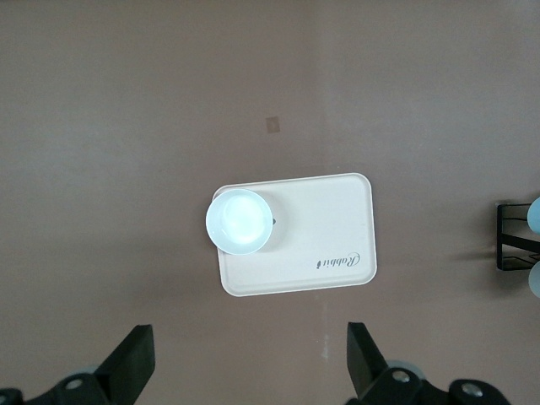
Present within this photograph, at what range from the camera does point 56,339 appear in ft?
2.15

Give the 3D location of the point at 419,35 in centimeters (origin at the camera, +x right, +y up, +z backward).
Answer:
(27.5, 32.0, -60.6)

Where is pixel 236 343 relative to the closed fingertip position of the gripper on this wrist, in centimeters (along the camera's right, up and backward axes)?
(-6.2, -21.5, -49.2)

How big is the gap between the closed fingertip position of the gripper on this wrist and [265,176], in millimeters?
480

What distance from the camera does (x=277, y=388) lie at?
0.66 m

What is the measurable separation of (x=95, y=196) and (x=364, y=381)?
641 millimetres

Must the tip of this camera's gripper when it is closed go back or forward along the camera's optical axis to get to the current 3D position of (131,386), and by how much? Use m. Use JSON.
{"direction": "back", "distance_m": 0.038}

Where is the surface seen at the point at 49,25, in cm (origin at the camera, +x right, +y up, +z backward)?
(-41.6, 33.7, -60.5)

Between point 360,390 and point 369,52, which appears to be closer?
point 360,390

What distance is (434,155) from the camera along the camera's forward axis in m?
0.63

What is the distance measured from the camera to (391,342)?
65.7 cm

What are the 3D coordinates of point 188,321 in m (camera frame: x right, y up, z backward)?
(-0.168, -0.230, -0.653)

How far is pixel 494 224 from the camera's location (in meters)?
0.64

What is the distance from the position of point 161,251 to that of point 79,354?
0.907ft

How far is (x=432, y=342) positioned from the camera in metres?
0.66

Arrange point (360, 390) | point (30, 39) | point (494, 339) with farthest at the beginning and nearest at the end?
1. point (494, 339)
2. point (30, 39)
3. point (360, 390)

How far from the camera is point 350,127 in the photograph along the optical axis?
0.62 m

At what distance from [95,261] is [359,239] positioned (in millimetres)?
521

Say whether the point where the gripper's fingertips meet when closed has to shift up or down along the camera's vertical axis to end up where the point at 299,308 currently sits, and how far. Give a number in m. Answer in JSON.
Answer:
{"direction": "down", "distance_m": 0.141}

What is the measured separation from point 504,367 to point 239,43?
2.727 ft

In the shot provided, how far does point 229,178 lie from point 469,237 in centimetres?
48.4

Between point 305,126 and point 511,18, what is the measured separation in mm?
431

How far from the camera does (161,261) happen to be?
25.33 inches

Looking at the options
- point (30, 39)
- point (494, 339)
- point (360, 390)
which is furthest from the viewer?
point (494, 339)

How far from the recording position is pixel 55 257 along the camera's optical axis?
2.109 feet

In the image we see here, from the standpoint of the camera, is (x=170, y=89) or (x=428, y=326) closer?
(x=170, y=89)
